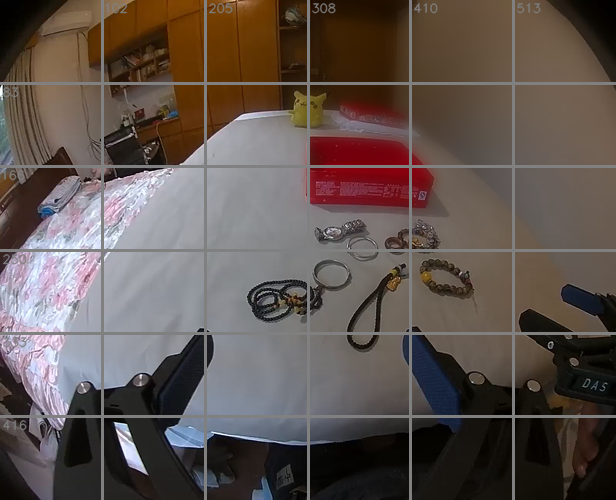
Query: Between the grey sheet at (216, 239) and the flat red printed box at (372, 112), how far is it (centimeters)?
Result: 85.1cm
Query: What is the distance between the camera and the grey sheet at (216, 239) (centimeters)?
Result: 37.0cm
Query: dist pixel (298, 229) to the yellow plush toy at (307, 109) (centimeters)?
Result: 66.4cm
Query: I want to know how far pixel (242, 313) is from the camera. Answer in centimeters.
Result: 27.3cm
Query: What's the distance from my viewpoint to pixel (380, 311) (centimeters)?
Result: 27.0cm
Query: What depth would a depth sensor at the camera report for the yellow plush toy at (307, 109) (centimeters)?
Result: 77.7cm
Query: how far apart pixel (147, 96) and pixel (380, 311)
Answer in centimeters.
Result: 362.4cm
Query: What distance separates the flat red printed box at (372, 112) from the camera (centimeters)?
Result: 82.4cm
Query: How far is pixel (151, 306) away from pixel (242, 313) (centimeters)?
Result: 14.0cm
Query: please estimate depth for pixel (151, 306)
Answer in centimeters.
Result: 27.6cm
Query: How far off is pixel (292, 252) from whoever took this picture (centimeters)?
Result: 34.4cm
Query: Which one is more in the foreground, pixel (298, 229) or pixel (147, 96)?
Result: pixel (298, 229)
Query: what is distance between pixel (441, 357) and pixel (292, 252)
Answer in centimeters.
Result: 28.0cm
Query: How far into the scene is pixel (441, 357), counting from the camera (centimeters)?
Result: 8.0cm
